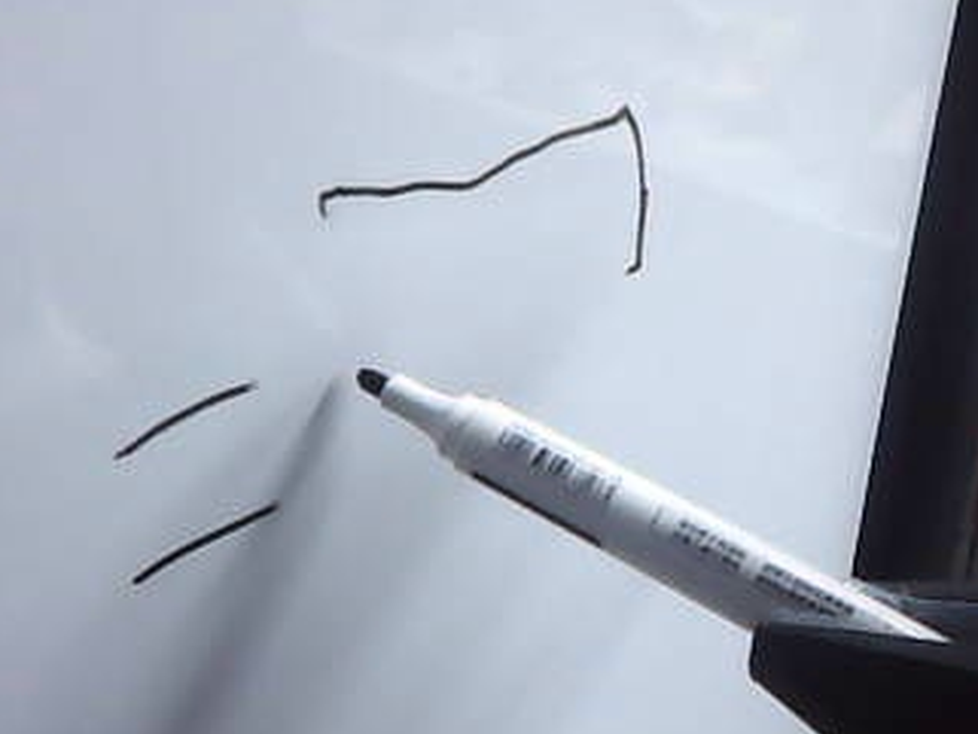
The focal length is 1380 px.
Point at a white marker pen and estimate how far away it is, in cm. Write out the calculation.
Location: (537, 470)
Endpoints: (623, 558), (659, 487)
Span in the image = √((659 - 623)² + (558 - 487)²) = 80 px
True span ≈ 1.4 cm
Distance from the camera = focal length · true span / span in the image = 1380 · 1.4 / 80 = 24.1 cm
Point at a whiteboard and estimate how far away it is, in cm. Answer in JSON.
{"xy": [16, 7], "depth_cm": 19.9}
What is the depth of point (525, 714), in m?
0.361
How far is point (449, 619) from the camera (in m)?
0.323
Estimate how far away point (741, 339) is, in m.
0.358
